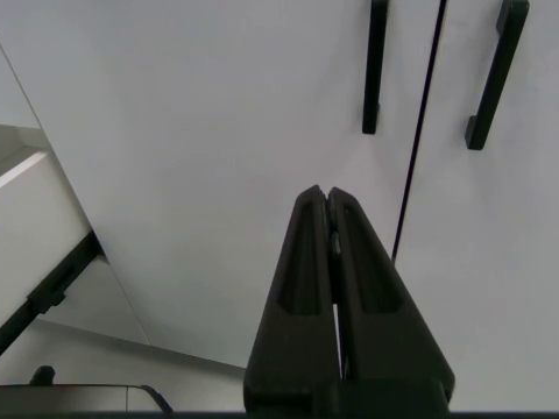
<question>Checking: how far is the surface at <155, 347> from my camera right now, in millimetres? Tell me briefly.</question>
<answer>Roughly 755 mm.</answer>
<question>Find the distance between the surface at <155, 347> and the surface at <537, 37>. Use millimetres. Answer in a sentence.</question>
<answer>That's roughly 766 mm.</answer>
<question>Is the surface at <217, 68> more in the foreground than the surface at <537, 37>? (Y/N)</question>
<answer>N.</answer>
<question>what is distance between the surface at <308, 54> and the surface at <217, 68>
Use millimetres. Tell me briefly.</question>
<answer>Just about 81 mm.</answer>
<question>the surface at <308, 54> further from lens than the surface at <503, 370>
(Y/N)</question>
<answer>N.</answer>
